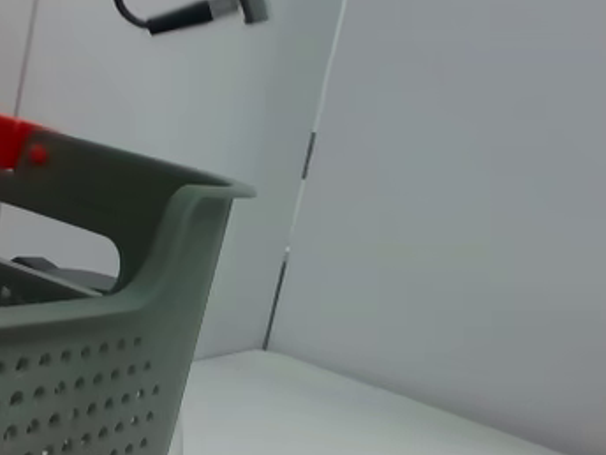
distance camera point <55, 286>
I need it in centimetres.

Depth: 46.3 centimetres.

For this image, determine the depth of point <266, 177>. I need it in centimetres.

92.8 centimetres.

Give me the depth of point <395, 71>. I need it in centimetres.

Somewhere near 95.4 centimetres.

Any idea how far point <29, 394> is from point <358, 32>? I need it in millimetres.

About 712 millimetres apart.

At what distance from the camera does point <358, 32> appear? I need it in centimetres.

96.7 centimetres, roughly.

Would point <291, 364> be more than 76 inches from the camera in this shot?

No.

